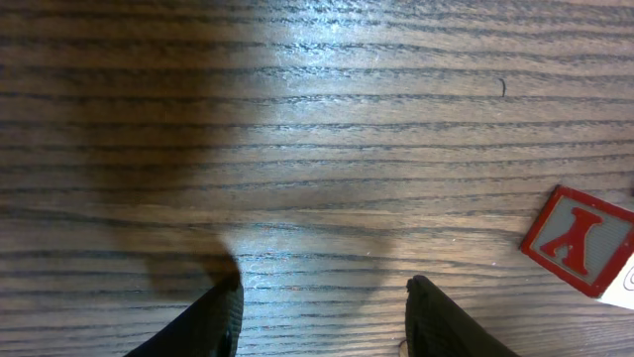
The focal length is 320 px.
Prompt: How big is the sideways gap from the hand to the red-and-white letter block, and which way (millimetres)? A rough figure will do. Number only. Positive means right.
Response: 88

Prompt: Compute the distance along the gripper's forward axis from the finger tips to the red-and-white letter block. (Unit: millimetres) A rough figure will do. Number only.
Response: 17

